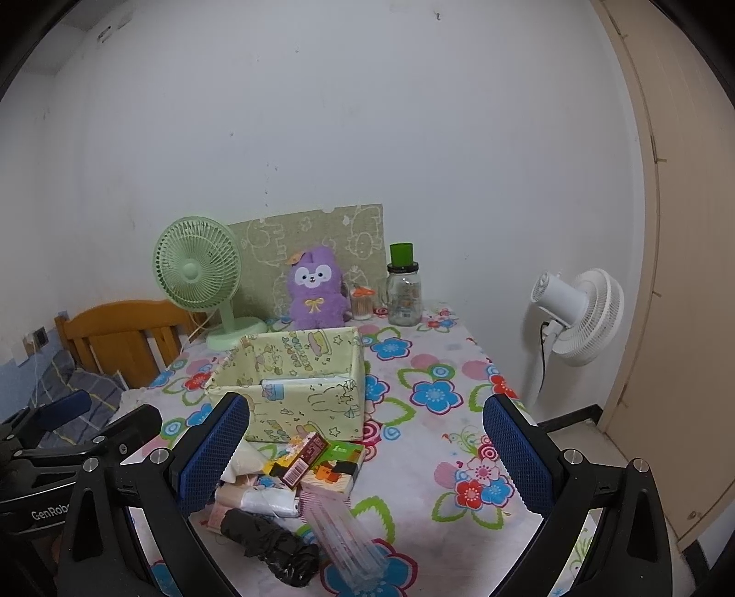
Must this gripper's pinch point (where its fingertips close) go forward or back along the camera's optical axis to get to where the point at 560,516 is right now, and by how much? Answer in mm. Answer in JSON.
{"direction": "back", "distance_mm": 88}

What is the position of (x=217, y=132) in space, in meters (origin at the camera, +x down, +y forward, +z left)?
(-0.508, 0.586, 0.411)

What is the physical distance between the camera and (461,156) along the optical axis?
0.64 m

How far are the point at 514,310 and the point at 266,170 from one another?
2.745 feet

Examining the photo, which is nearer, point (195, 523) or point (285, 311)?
point (195, 523)

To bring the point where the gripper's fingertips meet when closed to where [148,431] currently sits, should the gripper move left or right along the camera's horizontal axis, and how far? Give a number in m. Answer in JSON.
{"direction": "left", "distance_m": 0.116}

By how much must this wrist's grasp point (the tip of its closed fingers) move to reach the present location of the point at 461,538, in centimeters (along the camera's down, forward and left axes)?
(17.7, 6.6, -9.1)

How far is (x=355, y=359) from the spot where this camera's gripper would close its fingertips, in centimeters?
22.2

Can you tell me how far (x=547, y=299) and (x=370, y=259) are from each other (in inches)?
19.25

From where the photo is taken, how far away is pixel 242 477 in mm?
265

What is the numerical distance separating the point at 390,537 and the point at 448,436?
0.16m

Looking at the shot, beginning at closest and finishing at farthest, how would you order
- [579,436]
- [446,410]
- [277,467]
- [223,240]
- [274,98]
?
[277,467] < [446,410] < [223,240] < [274,98] < [579,436]

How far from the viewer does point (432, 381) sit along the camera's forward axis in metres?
0.45

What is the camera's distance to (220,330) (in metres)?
0.68

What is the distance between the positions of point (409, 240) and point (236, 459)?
64.3 cm

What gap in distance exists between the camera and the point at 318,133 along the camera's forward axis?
2.019 feet

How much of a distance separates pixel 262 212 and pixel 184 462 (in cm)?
73.6

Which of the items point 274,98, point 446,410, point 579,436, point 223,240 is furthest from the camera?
point 579,436

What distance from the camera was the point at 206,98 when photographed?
0.54 metres

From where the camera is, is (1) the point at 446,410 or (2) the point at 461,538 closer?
(2) the point at 461,538

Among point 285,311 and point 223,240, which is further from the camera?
point 285,311

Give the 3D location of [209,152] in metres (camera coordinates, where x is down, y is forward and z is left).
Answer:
(-0.454, 0.607, 0.437)

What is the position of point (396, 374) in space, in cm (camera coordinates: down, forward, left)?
(10.3, 47.9, -5.3)

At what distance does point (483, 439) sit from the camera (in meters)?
0.31

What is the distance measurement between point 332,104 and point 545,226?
0.71 meters

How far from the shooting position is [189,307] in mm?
552

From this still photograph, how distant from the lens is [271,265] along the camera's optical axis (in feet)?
2.43
